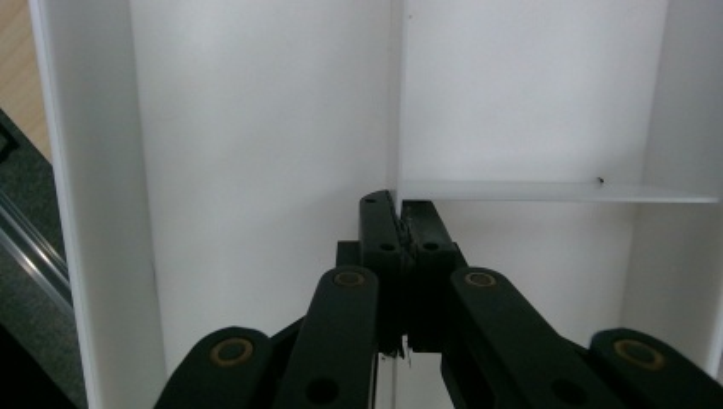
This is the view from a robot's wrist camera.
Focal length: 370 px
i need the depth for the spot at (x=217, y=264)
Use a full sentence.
Along the camera's viewing axis, the spot at (x=217, y=264) is 181mm out.

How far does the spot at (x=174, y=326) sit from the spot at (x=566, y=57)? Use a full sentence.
The spot at (x=174, y=326) lies at a distance from the spot at (x=566, y=57) of about 225mm.

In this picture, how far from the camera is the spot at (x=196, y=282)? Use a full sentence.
The spot at (x=196, y=282) sits 182mm from the camera.

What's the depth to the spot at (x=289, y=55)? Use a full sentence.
The spot at (x=289, y=55) is at a depth of 164mm.

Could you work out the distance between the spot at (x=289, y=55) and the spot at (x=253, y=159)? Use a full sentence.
The real-world distance between the spot at (x=289, y=55) and the spot at (x=253, y=159) is approximately 49mm.

